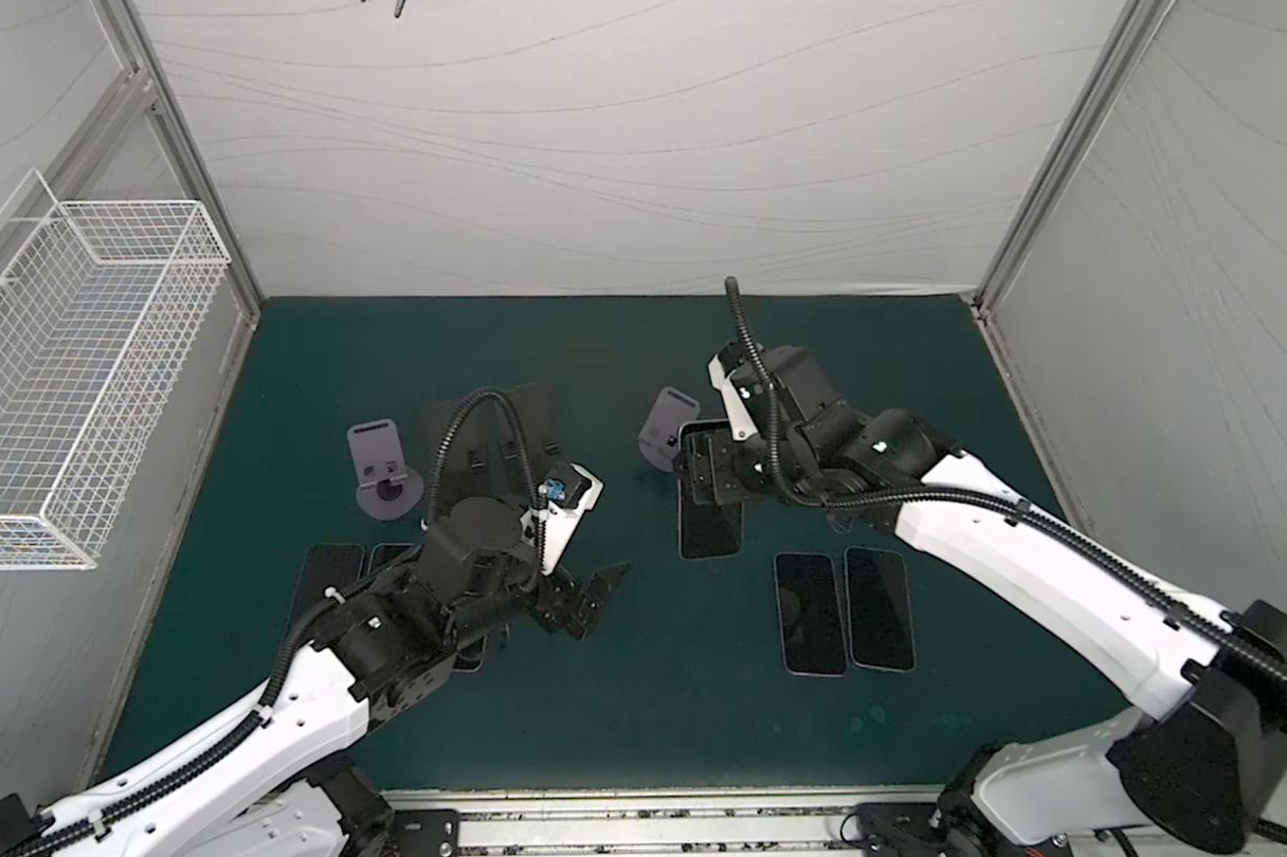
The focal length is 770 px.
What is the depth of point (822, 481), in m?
0.57
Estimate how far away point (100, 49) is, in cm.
89.7
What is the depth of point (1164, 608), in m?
0.44
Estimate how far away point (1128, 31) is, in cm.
92.2
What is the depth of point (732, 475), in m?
0.70
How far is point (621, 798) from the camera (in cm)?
79.5
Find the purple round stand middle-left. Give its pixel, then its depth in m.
(385, 482), 0.975 m
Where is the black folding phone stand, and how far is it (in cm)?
(451, 427), 96.0 cm
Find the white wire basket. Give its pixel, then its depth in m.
(19, 419), 0.698 m
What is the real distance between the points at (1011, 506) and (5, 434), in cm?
81.4
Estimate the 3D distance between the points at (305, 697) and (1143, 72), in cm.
112.6
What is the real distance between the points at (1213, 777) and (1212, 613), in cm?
8.7
